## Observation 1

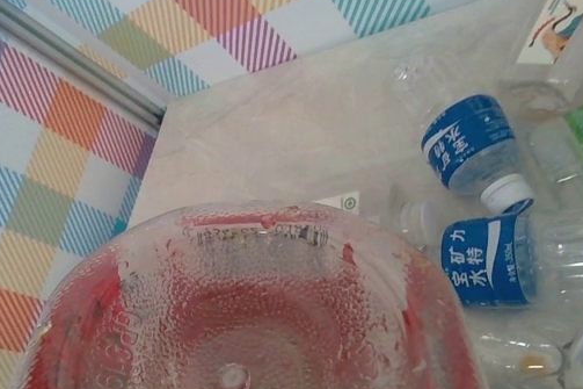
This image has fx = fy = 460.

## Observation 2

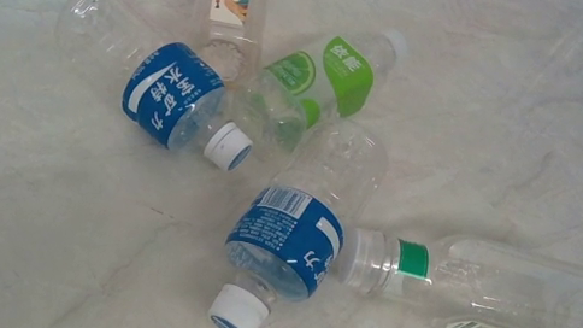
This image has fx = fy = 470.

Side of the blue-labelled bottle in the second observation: left.
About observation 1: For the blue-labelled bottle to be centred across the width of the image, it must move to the left.
